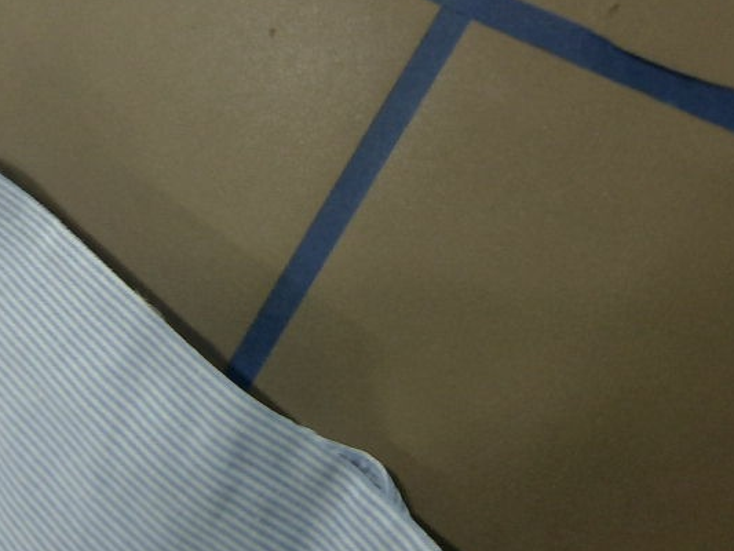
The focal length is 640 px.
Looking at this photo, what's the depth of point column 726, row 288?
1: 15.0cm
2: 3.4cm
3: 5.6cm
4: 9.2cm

1

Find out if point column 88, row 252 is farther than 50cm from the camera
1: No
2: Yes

1

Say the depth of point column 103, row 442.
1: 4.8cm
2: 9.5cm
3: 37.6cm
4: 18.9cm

4

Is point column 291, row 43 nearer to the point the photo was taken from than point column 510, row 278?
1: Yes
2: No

2

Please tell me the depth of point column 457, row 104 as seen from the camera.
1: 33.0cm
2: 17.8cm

2

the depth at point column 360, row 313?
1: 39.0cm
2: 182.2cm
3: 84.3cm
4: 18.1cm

4

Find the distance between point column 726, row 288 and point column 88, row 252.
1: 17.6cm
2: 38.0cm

1

